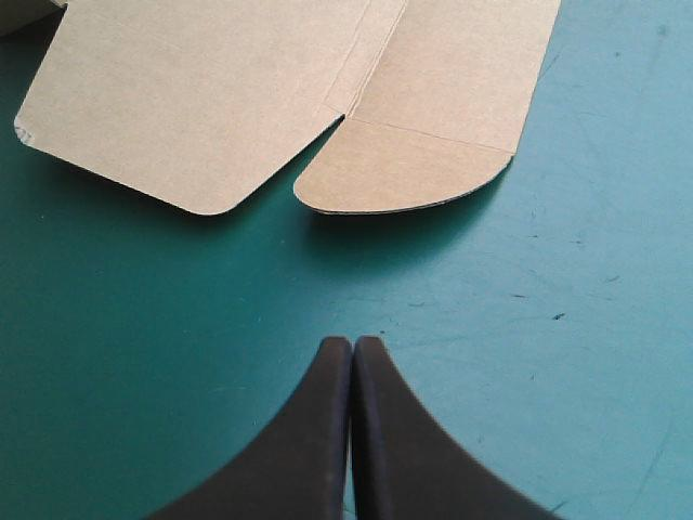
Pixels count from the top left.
Which one is closer to the lens, point column 126, row 197 or point column 455, row 46, in this image?
[A] point column 455, row 46
[B] point column 126, row 197
[B] point column 126, row 197
what depth is point column 633, row 251 at
[A] 65 centimeters
[B] 41 centimeters
[C] 25 centimeters
[D] 103 centimeters
[C] 25 centimeters
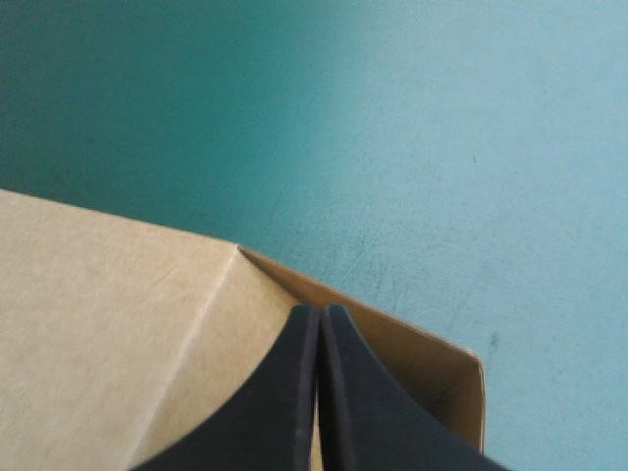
what depth is point column 156, row 49 at
[A] 23 centimeters
[B] 11 centimeters
[C] 103 centimeters
[D] 48 centimeters
[D] 48 centimeters
